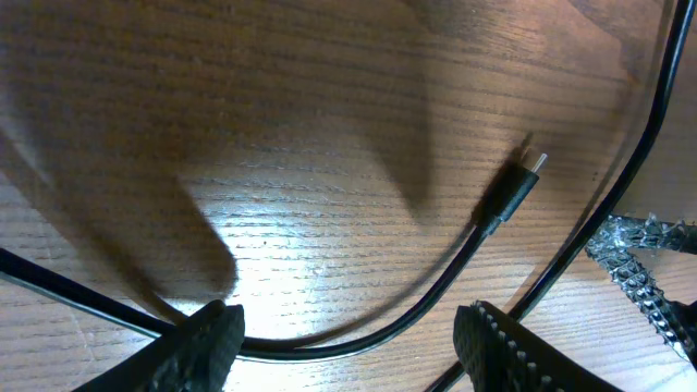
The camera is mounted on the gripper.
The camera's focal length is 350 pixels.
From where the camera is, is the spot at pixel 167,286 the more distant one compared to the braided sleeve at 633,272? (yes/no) no
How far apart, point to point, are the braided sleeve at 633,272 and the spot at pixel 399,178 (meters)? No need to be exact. approx. 0.13 meters
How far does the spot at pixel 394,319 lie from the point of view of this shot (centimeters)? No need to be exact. approx. 13 centimeters
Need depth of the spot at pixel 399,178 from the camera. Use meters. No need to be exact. approx. 0.11 meters
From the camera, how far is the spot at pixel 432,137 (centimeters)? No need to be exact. approx. 11 centimeters
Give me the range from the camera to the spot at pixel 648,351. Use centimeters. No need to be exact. approx. 23 centimeters
